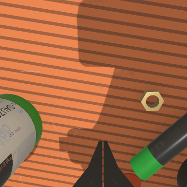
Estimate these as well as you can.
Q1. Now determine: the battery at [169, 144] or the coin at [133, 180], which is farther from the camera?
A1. the coin

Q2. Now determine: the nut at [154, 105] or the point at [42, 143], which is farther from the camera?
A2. the point at [42, 143]

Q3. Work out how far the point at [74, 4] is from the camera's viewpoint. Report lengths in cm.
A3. 14.6 cm

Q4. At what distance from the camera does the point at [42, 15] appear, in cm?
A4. 15.1 cm

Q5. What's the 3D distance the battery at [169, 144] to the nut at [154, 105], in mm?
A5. 33 mm

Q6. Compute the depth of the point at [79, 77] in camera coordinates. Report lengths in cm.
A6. 16.0 cm

